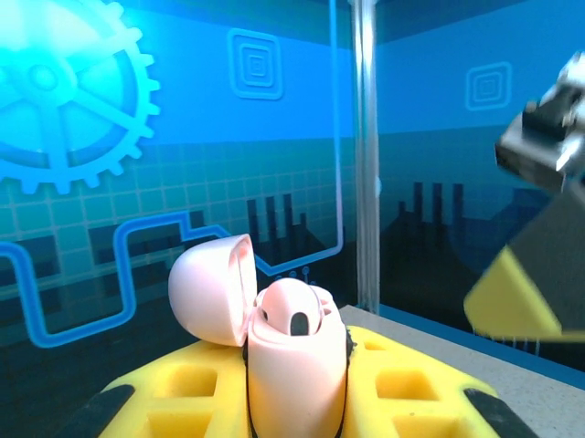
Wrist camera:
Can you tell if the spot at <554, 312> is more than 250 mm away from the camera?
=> No.
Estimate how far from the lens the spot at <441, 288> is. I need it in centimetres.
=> That's 76.0 cm.
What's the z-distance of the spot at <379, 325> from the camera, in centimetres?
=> It's roughly 76.6 cm from the lens.
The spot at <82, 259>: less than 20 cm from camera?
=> No.
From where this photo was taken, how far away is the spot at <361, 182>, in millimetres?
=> Approximately 837 mm.
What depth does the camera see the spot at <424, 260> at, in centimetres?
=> The spot at <424, 260> sits about 77.8 cm away.
